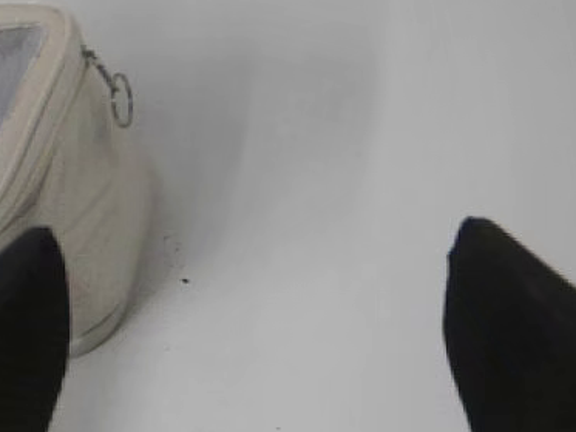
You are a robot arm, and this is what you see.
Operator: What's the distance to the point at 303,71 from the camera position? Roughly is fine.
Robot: 0.46m, roughly.
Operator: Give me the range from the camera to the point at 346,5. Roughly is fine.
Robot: It's 0.48m away.
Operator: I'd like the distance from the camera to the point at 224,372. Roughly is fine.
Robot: About 0.38m.
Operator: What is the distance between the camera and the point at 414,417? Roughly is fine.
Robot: The point at 414,417 sits about 0.36m away.
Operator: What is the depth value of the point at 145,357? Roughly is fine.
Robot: It's roughly 0.39m from the lens.
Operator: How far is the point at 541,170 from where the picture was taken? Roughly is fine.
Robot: I'd estimate 0.41m.
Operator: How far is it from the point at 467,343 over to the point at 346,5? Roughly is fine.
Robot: approx 0.40m
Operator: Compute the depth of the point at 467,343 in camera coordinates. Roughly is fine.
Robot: It's 0.12m away.
